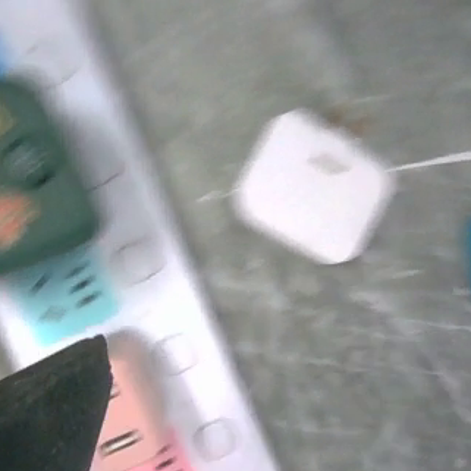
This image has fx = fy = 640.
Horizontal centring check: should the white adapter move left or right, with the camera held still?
left
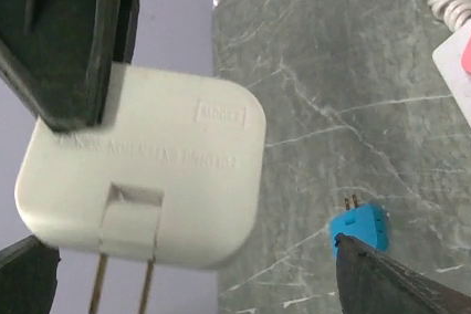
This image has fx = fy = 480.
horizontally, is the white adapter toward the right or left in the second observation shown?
left
